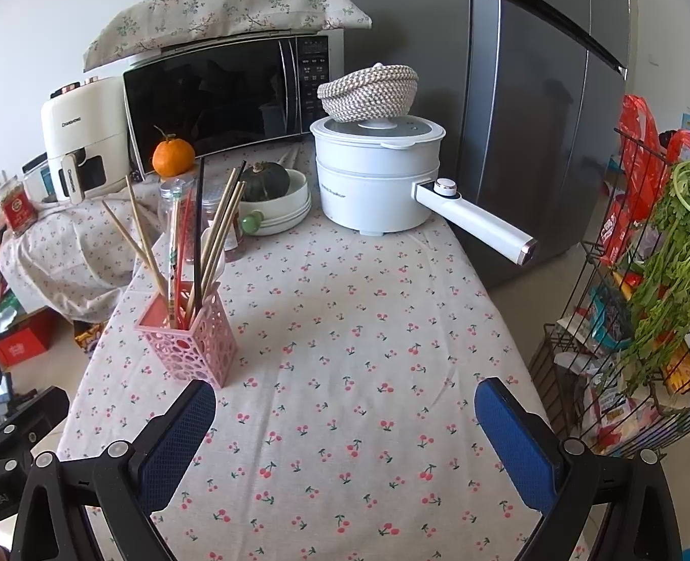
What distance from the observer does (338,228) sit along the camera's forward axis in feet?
1.860

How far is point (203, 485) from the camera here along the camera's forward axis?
231mm

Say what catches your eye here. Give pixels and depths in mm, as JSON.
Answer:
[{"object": "long handle", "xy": [479, 222], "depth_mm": 395}, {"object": "chopsticks", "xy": [198, 252], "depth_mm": 285}, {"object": "squash", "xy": [265, 181], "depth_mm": 516}]

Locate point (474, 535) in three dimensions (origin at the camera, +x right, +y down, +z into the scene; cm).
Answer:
(11.2, 22.0, 18.5)

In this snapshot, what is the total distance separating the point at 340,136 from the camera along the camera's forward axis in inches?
17.12

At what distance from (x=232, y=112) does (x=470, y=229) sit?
0.525 metres

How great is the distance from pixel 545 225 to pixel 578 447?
3.090 ft

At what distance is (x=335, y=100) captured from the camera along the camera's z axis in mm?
465

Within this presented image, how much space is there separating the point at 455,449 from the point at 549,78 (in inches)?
28.91

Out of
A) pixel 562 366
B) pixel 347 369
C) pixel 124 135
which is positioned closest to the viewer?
pixel 347 369

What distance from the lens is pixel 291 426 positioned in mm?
287

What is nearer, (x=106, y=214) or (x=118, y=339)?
(x=118, y=339)

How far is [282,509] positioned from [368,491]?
8.0 centimetres

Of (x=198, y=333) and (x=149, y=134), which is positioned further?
(x=149, y=134)

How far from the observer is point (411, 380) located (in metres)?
0.327

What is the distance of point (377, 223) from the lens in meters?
0.521

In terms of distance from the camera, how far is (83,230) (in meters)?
0.522

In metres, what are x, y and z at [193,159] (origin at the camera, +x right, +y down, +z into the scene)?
(-0.283, -0.229, 0.505)
